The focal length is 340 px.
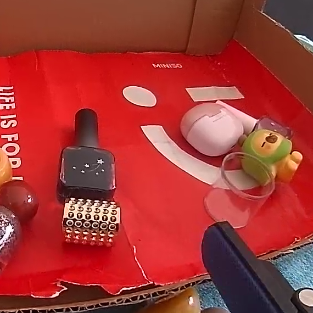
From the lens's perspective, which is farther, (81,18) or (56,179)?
(81,18)

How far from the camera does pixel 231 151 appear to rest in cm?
26.7

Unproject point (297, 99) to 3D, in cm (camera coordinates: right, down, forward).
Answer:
(14.8, -5.3, 32.3)

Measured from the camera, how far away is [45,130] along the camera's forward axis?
241 millimetres

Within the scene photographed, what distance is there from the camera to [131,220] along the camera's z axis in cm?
20.6

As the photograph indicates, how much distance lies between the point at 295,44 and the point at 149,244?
0.245 metres

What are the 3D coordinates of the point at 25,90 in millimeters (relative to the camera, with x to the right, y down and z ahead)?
(-111, -57, 270)

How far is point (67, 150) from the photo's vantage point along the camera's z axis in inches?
8.06

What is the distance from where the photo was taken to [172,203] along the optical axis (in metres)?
0.224

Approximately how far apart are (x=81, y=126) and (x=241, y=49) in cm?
24.8

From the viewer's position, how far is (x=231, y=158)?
259 millimetres

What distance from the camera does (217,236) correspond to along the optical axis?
111 millimetres

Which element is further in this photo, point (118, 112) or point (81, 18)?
point (81, 18)

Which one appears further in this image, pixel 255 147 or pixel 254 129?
pixel 254 129

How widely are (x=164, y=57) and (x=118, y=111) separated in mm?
122

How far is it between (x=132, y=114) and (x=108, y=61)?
3.44 inches

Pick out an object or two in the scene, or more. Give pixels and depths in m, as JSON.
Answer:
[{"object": "dark red ball", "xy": [17, 201], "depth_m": 0.170}, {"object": "gold studded cylinder", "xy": [92, 223], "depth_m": 0.172}, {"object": "black nail polish bottle", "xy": [87, 164], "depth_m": 0.202}]

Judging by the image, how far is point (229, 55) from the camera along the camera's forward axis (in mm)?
399
